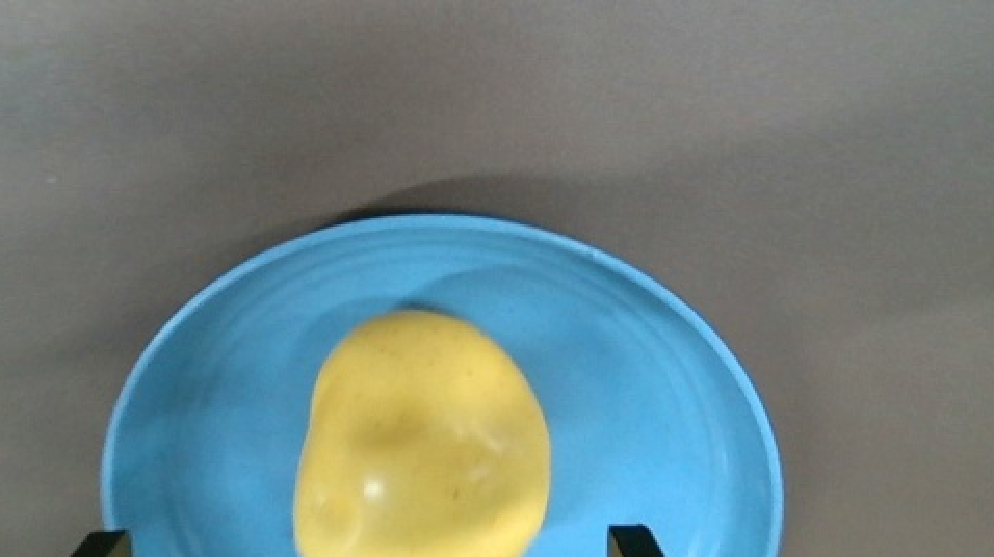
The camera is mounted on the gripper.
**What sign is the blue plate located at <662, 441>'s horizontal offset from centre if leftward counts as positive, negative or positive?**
negative

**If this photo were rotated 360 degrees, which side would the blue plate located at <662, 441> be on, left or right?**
right

